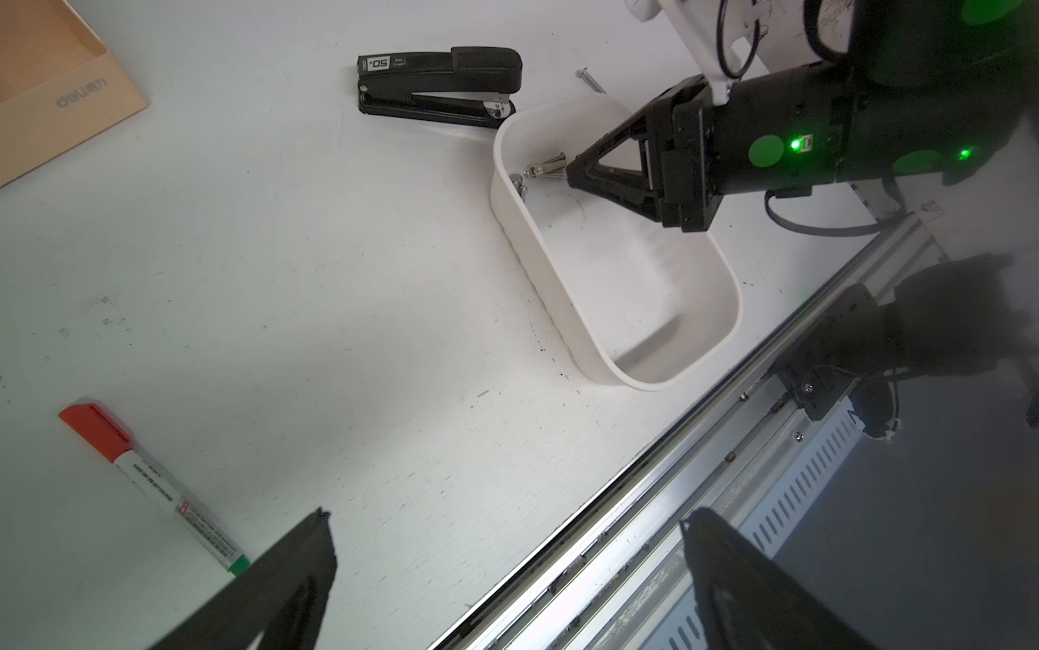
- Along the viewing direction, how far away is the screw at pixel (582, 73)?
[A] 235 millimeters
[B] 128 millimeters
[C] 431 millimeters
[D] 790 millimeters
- C
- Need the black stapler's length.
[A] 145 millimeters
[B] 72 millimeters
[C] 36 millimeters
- A
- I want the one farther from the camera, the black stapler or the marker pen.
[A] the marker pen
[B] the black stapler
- B
